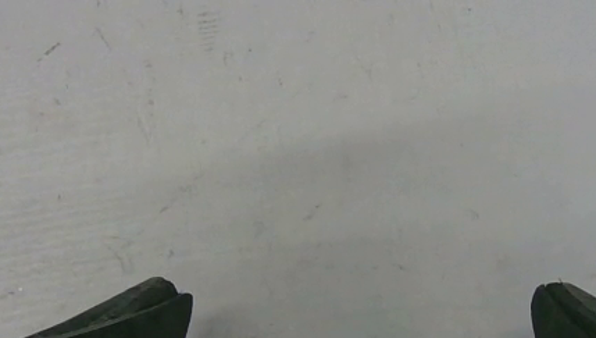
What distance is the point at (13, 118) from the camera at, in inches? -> ~8.1in
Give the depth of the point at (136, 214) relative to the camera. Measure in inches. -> ~7.6in
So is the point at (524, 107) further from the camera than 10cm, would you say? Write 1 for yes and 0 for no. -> 1
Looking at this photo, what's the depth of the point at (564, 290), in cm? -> ~12.5cm
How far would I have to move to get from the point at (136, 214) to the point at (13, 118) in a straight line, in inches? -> ~2.0in
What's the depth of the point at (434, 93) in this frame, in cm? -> ~22.0cm
